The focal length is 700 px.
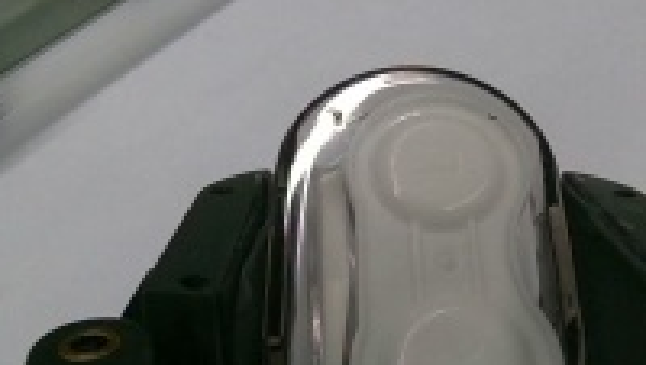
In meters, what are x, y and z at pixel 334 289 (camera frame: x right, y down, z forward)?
(0.001, 0.012, 0.080)

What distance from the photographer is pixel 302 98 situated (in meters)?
0.163

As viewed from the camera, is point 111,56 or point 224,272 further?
point 111,56

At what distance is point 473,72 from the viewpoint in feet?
0.547

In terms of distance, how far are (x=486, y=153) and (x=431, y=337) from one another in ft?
0.085

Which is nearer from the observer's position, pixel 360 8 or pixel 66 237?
pixel 66 237

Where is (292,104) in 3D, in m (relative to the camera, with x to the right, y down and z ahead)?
(-0.007, -0.017, 0.162)

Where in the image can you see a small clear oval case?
(418,279)

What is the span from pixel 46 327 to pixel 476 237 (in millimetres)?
87

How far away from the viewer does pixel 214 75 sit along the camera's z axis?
16.8 cm

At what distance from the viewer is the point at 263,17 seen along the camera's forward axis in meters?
0.180

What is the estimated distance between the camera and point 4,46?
0.165m

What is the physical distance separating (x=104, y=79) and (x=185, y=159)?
32 millimetres

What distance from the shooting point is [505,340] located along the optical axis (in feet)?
0.254

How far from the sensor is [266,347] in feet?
0.289

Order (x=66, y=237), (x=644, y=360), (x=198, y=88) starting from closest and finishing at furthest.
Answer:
1. (x=644, y=360)
2. (x=66, y=237)
3. (x=198, y=88)

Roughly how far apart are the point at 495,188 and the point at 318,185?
2.2 centimetres

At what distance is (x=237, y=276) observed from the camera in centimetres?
7.9
